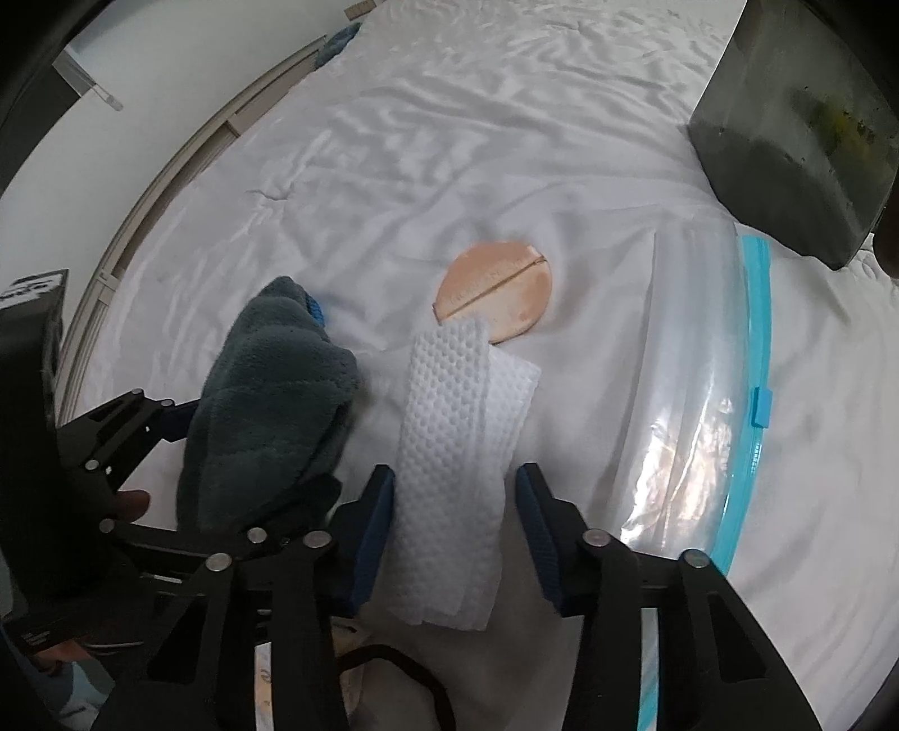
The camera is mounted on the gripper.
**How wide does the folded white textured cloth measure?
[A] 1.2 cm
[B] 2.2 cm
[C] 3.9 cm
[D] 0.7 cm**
C

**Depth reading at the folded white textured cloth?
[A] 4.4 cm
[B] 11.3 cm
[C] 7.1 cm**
B

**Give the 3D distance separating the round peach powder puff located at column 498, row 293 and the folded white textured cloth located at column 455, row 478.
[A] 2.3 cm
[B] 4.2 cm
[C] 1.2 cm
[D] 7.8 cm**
D

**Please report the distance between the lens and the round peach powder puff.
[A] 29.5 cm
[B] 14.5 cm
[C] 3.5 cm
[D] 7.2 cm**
B

